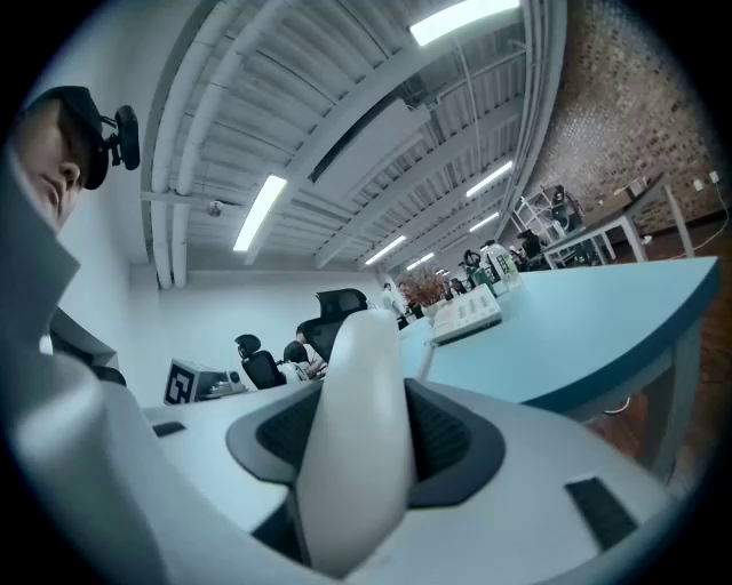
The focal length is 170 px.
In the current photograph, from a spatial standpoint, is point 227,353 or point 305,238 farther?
point 305,238

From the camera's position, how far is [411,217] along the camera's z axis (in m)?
4.125

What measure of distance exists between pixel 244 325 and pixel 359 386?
307.1 centimetres

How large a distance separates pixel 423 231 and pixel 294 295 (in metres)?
4.059

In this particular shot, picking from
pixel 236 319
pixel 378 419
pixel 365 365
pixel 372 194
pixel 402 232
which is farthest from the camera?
pixel 402 232

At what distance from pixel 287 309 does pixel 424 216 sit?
3809mm

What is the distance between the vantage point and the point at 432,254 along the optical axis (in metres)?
5.013

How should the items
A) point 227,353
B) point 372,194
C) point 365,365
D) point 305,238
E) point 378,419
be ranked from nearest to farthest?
point 378,419 → point 365,365 → point 227,353 → point 372,194 → point 305,238

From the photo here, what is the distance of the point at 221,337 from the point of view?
207.2 cm

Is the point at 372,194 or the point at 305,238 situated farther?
the point at 305,238

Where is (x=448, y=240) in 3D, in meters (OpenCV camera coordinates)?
(2.495, -1.547, 4.832)

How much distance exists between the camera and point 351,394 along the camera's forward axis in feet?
0.277

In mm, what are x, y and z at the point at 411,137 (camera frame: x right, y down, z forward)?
(564, -1947, 1720)

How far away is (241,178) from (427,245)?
4.786m

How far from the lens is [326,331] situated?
2.590ft

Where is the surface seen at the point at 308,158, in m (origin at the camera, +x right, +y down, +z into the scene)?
(-0.629, -1.441, 1.542)

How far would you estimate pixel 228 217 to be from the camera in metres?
2.041

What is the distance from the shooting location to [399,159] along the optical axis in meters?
2.320

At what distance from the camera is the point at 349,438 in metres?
0.068

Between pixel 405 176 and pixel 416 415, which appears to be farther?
pixel 405 176

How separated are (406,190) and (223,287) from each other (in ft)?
11.457

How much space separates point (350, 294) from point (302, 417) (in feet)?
3.088

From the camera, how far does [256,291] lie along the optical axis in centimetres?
278.2
